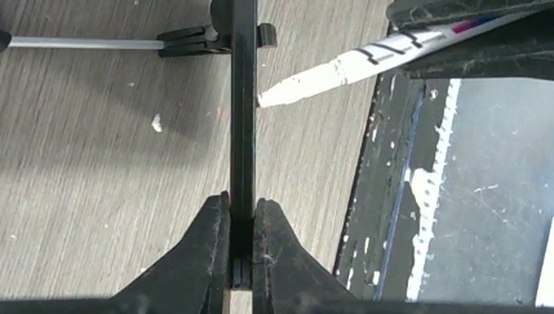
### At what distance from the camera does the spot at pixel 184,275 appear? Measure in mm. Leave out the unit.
89

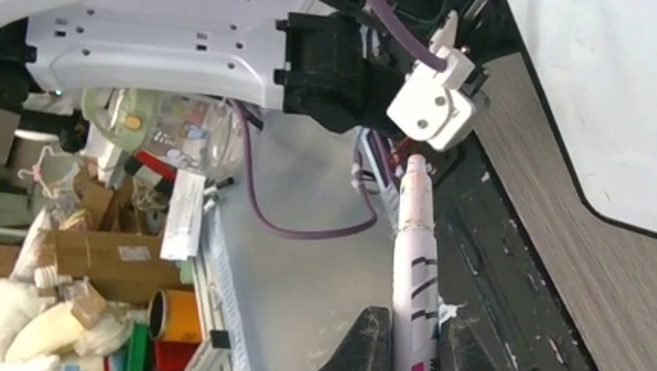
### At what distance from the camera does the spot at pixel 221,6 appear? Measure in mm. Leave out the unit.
567

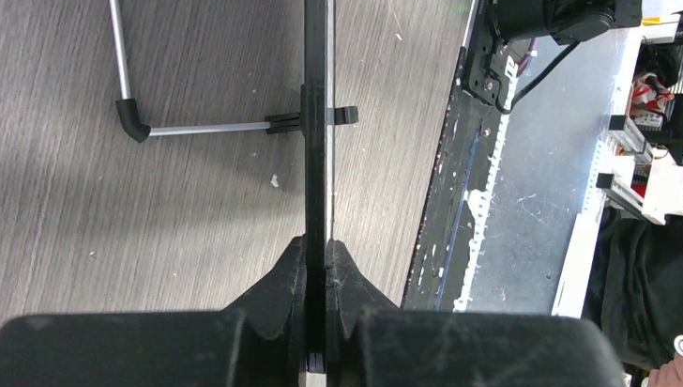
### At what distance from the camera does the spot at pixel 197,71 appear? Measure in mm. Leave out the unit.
256

